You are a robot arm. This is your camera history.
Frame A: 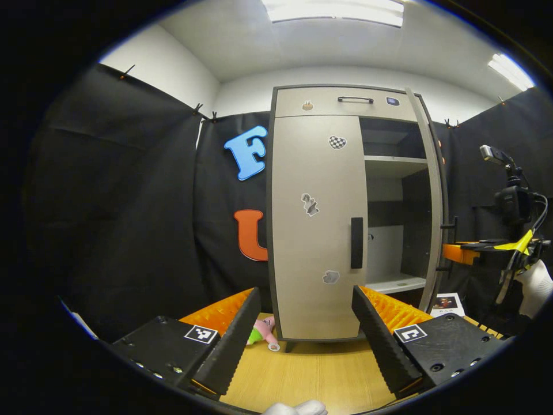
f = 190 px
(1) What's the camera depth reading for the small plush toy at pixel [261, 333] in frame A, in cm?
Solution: 58.5
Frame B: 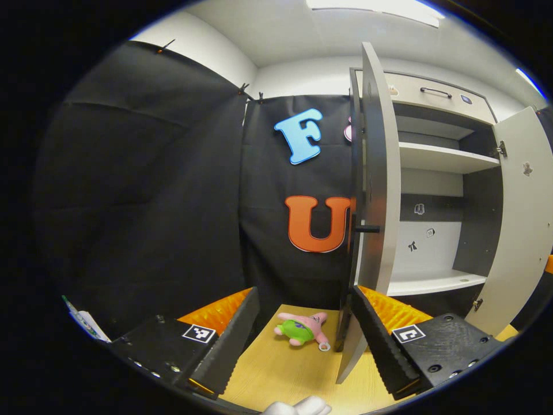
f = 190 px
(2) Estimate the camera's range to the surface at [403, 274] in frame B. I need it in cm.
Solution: 51.6
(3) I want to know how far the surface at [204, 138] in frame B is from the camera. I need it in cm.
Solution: 66.9
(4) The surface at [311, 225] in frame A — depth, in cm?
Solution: 45.2
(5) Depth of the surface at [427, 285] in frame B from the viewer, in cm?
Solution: 33.8
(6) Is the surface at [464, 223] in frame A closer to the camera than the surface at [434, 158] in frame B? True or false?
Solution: False.
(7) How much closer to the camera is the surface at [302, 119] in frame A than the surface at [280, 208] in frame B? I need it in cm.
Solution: 39.9
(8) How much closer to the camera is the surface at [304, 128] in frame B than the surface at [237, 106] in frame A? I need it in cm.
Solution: 39.5
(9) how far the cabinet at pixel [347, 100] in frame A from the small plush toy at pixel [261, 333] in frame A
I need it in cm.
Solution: 101.2
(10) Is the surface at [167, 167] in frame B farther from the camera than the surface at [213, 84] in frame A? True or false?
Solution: False.
